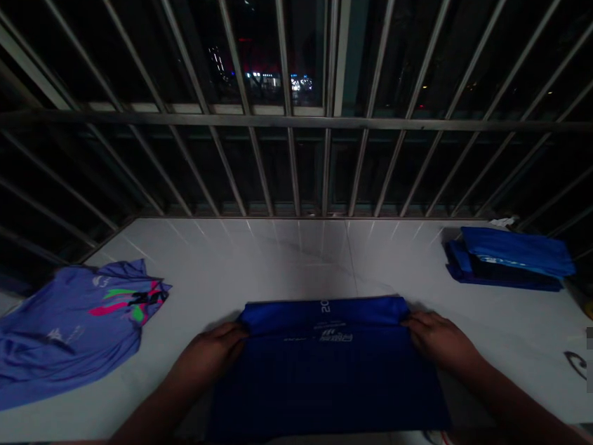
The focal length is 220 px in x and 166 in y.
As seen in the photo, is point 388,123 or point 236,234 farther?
point 236,234

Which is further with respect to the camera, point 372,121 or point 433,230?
point 433,230

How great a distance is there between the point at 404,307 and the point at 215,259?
832 mm

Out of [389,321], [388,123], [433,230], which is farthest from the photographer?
[433,230]

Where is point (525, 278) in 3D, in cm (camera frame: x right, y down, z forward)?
(64.2, 20.9, 52.4)

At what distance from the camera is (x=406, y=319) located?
466 mm

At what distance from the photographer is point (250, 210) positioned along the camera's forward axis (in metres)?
0.889

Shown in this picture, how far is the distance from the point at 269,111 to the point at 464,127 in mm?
518

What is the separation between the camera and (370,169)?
0.823 meters

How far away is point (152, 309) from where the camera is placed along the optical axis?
56.2cm

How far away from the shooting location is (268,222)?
0.916 metres

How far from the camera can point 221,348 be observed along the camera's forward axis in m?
0.406

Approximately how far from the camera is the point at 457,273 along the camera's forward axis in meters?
0.560

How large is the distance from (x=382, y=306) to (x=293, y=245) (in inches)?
22.58

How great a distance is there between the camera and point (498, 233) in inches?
21.90

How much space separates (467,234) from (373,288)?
0.346 m

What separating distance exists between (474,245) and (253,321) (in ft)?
2.031

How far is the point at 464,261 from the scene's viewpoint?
55.3cm

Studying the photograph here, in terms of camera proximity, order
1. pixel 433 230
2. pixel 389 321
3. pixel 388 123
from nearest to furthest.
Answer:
pixel 389 321 → pixel 388 123 → pixel 433 230

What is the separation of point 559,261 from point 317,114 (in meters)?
0.809

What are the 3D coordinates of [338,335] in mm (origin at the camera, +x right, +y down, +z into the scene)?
(93, 329, 464)

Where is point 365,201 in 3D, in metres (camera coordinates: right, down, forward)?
(0.293, -0.119, 0.887)
